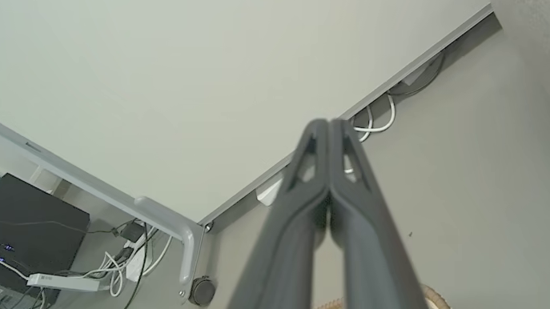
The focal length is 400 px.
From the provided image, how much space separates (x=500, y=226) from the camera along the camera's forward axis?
0.531 m

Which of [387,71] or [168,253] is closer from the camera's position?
[387,71]

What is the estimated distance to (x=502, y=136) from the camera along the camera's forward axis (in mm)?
599

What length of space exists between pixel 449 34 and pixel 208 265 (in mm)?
825

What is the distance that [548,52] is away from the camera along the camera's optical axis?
281 mm

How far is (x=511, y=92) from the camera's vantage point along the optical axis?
0.629 m

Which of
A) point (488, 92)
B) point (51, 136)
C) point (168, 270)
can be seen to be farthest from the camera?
point (168, 270)

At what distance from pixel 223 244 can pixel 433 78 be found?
2.227ft

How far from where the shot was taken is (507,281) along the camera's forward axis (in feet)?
1.607

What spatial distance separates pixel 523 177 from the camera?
540 millimetres

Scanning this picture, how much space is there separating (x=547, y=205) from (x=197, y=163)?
2.343 ft

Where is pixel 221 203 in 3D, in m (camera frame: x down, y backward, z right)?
(0.122, -1.040, -0.134)

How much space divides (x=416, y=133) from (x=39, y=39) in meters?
0.725

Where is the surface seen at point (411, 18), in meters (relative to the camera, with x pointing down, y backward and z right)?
(-0.259, -0.694, 0.257)

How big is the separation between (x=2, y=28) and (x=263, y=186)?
616 mm

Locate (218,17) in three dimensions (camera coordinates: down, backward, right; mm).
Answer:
(-249, -705, -102)

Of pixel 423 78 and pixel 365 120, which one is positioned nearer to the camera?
pixel 423 78

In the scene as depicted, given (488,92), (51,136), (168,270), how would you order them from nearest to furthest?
(488,92) < (51,136) < (168,270)

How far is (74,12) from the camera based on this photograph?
0.706 meters

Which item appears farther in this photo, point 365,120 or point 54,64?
point 365,120

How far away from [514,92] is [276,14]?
17.62 inches

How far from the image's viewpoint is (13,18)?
2.351 ft

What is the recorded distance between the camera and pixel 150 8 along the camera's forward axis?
69.7cm
